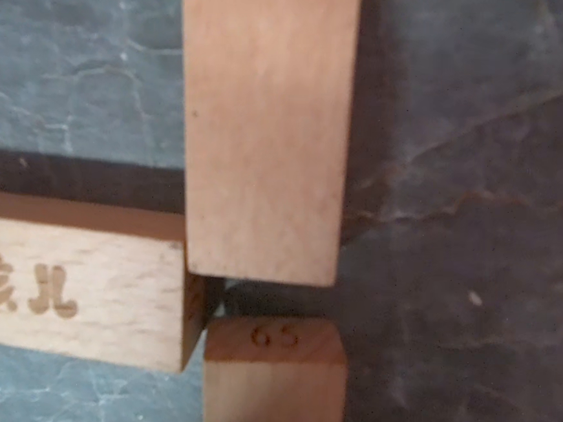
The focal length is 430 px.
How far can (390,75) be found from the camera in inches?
2.96

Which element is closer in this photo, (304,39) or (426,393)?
(304,39)

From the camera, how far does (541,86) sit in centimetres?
7.3

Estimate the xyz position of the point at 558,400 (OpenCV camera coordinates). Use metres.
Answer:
(0.054, 0.035, 0.086)

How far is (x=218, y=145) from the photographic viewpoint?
6.7 cm

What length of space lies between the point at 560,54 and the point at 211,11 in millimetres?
55

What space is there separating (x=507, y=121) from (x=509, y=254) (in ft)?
0.07

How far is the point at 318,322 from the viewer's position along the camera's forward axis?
0.08 metres

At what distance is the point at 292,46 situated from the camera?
6.2 centimetres

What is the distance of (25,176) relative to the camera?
0.09 meters

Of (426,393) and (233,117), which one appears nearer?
(233,117)

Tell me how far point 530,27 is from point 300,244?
48mm

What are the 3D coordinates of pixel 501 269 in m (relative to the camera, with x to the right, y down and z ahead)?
(0.040, 0.010, 0.081)

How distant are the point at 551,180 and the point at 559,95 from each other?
0.01 metres

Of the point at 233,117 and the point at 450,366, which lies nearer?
the point at 233,117

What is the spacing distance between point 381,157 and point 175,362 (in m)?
0.05

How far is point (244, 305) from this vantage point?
89 mm

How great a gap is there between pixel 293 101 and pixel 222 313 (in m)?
0.04

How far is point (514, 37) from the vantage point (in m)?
0.07

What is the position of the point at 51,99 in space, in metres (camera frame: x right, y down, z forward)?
(-0.044, -0.020, 0.083)

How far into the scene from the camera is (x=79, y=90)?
0.08 meters
